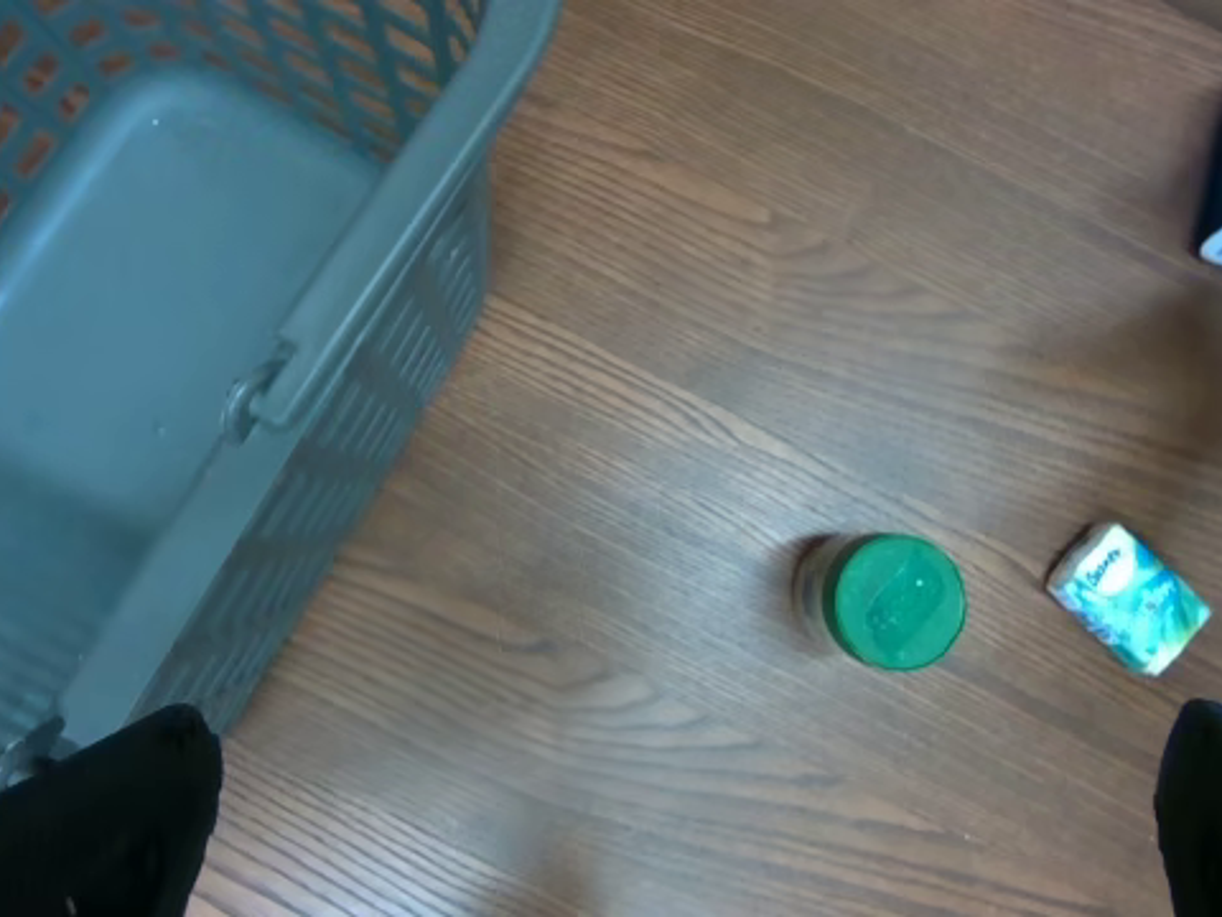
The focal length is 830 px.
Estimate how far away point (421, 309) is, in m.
0.334
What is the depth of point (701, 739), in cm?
46.4
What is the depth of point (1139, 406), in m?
0.505
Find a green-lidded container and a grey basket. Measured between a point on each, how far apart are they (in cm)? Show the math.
Green-lidded container: pixel (877, 582), depth ≈ 39.5 cm
Grey basket: pixel (169, 189), depth ≈ 46.9 cm
Offset in the image plane ≈ 44.0 cm
Depth offset = 46.9 - 39.5 = 7.4 cm
Total distance = √(offset in the image plane² + depth offset²) = √(44.0² + 7.4²) = 44.6 cm
